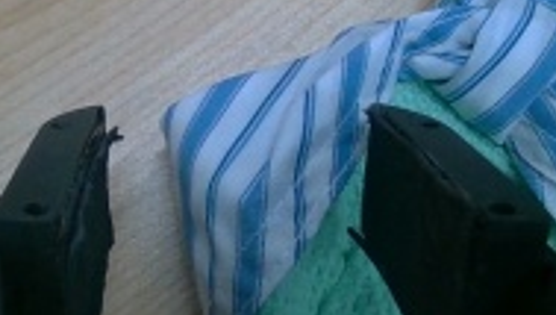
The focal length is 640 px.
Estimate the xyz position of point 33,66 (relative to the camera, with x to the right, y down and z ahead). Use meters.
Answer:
(-0.051, -0.019, 0.125)

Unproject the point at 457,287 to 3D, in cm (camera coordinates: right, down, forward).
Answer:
(1.9, 1.4, 7.5)

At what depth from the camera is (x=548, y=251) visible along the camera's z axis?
0.243ft

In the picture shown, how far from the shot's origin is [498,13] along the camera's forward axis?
12.2cm

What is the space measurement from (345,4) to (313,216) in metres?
0.06

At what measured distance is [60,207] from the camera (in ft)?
0.23

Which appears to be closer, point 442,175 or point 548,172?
point 442,175

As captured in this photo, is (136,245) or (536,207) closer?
(536,207)

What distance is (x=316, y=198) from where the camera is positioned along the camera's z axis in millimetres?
92

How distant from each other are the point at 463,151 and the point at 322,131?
0.060ft

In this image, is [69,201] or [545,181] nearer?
[69,201]

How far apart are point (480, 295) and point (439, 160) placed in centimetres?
1.6

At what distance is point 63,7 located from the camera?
0.424 feet

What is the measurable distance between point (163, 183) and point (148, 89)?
20mm

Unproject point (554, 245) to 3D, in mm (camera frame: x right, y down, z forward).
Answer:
(50, 16, 128)

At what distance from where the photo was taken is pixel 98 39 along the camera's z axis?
0.424ft

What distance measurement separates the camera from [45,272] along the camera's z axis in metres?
0.07

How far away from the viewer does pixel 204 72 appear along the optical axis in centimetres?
13.2

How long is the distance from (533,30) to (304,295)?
65mm

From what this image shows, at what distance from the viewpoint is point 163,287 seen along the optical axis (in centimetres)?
12.1
